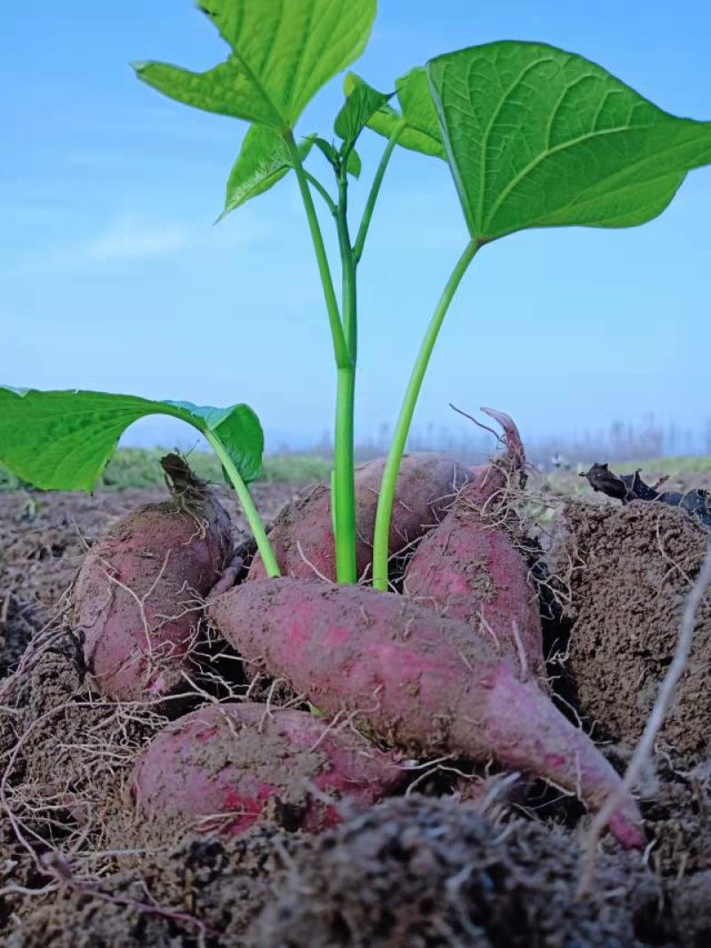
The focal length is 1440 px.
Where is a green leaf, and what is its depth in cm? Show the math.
Pixel: (411, 114)
Edge pixels: (349, 72), (445, 152)
Span in the image = √((445 - 349)² + (152 - 72)²) = 125 px
Actual span ≈ 5.1 cm
Distance = focal length × actual span / span in the image = 1440 × 5.1 / 125 = 58.8 cm
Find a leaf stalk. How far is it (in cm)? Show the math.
Pixel: (407, 421)
Edge pixels: (372, 583), (475, 239)
Span in the image = √((475 - 372)² + (583 - 239)²) = 359 px
Actual span ≈ 13.7 cm
Distance = focal length × actual span / span in the image = 1440 × 13.7 / 359 = 55.0 cm
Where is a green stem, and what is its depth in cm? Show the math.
Pixel: (346, 407)
Edge pixels: (343, 166), (346, 581)
Span in the image = √((346 - 343)² + (581 - 166)²) = 415 px
Actual span ≈ 16.0 cm
Distance = focal length × actual span / span in the image = 1440 × 16.0 / 415 = 55.5 cm
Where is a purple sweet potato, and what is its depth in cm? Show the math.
Pixel: (413, 680)
Edge pixels: (227, 593), (637, 809)
Span in the image = √((637 - 227)² + (809 - 593)²) = 463 px
Actual span ≈ 16.0 cm
Distance = focal length × actual span / span in the image = 1440 × 16.0 / 463 = 49.8 cm
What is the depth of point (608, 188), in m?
0.541
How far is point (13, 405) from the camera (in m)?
0.587
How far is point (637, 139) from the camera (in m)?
0.516
